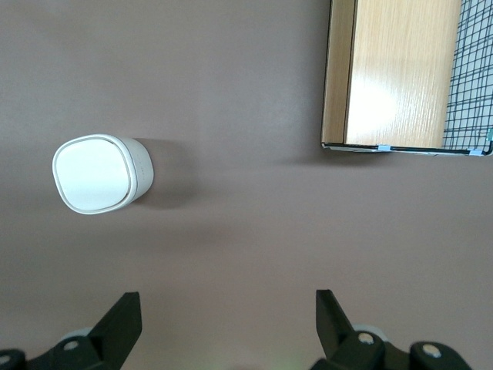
The real-world width of the lid @ (89, 166) is close to 12.2 cm.
The estimated depth of the lid @ (89, 166) from the camera is 48.7 cm.
